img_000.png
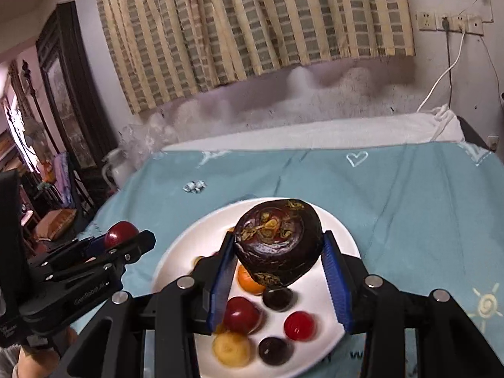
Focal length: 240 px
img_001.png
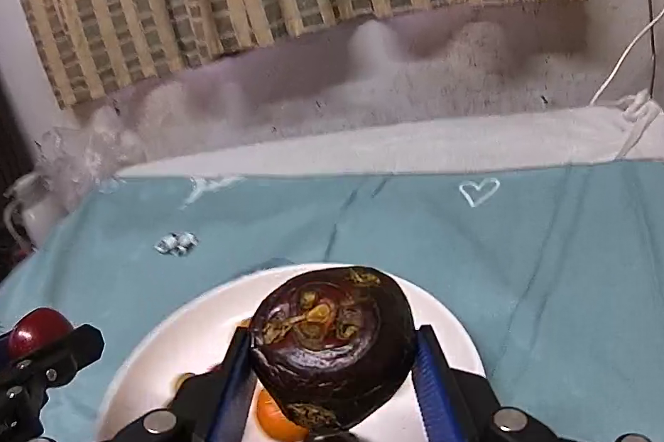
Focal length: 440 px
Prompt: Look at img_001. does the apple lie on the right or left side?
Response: left

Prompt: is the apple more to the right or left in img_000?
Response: left

